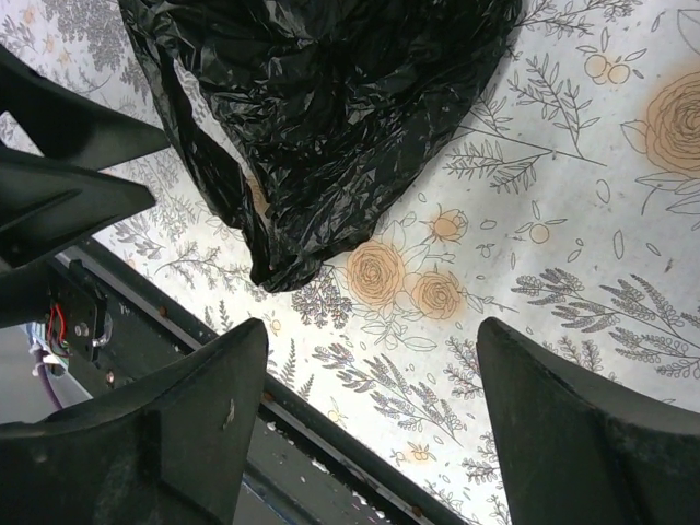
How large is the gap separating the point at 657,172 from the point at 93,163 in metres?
0.32

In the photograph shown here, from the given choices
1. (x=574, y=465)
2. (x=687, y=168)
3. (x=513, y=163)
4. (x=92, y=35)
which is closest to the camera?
(x=574, y=465)

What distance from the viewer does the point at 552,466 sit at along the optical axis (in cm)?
8.2

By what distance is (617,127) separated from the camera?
0.651 ft

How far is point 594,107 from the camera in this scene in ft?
0.67

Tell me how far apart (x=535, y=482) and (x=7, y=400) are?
74.1 cm

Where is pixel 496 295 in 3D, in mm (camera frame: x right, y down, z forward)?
(75, 17, 239)

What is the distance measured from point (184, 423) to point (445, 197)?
19.3 centimetres

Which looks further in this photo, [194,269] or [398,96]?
[194,269]

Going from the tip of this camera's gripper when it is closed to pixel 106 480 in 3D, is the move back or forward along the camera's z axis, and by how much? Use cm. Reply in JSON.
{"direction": "back", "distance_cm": 8.8}

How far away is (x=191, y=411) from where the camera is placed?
0.09 m

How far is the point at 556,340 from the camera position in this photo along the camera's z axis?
22.4 centimetres

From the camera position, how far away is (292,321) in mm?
323

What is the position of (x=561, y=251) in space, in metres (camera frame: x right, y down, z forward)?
(0.100, -0.005, 0.218)

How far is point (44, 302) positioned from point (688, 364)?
537mm

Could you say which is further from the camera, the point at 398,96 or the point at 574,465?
the point at 398,96

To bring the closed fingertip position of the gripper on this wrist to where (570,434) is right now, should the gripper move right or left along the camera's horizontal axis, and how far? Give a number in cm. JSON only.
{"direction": "right", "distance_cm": 2.9}

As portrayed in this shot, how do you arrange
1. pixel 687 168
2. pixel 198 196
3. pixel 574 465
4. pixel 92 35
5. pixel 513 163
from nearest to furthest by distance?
pixel 574 465, pixel 687 168, pixel 513 163, pixel 198 196, pixel 92 35

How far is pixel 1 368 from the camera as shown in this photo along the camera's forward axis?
63.0 cm

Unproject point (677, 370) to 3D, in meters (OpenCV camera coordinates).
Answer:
(0.143, 0.047, 0.196)

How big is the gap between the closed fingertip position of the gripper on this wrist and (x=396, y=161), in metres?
0.12

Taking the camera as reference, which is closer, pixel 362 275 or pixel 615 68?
pixel 615 68

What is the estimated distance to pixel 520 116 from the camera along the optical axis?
0.726 feet

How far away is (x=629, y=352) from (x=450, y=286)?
0.09 metres

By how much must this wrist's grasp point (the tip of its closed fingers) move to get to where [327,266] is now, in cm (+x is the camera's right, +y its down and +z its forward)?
(-2.1, -1.8, 15.0)

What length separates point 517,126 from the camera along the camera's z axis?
0.729 ft

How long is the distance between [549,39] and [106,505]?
0.764ft
